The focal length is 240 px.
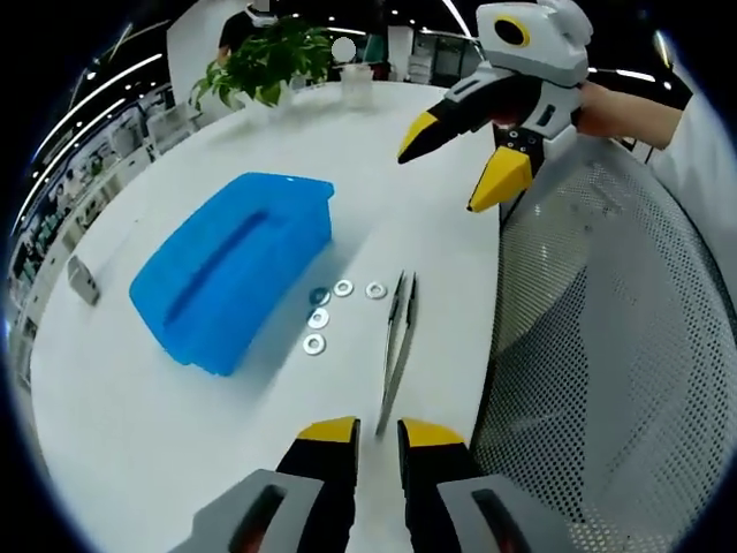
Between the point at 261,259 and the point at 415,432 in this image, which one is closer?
the point at 415,432

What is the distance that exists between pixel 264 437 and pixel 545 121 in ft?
0.876

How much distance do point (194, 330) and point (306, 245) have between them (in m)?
0.119

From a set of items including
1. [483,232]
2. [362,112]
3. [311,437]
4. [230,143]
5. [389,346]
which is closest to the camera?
[311,437]

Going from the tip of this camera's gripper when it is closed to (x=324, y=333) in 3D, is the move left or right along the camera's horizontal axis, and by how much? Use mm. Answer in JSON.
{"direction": "left", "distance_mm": 44}

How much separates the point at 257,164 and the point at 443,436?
1.434 ft

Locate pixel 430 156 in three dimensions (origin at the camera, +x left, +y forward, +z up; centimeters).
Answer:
(-7.5, 33.0, 22.8)

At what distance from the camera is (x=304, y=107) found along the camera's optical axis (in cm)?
57.8

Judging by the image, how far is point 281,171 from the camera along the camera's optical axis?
0.298 meters

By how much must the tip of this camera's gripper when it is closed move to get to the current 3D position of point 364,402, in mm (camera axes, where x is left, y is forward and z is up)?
(14, 23, -4)

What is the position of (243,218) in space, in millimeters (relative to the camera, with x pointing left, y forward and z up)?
(146, 216, 87)

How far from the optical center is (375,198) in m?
0.253

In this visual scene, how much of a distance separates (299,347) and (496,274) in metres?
0.171

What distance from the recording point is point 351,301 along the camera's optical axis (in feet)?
0.587

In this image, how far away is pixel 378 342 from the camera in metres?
0.161

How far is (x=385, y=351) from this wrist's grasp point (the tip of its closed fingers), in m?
0.049

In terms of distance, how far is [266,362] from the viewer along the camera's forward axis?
0.491 ft

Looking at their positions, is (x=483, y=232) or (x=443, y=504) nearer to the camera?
(x=443, y=504)

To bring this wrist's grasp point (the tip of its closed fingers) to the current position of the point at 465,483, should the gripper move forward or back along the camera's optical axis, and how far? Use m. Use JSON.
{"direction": "back", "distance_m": 0.064}

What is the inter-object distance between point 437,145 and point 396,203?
9.7 cm

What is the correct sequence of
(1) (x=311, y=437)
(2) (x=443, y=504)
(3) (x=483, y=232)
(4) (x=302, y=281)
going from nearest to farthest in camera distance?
1. (2) (x=443, y=504)
2. (1) (x=311, y=437)
3. (4) (x=302, y=281)
4. (3) (x=483, y=232)

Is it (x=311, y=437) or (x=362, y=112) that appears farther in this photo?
(x=362, y=112)

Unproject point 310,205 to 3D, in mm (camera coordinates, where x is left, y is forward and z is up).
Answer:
(52, 162, 69)

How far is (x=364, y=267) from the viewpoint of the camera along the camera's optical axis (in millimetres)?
197

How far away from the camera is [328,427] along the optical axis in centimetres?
9.3

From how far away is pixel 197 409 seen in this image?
12.5cm

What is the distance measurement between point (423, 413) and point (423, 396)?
10 millimetres
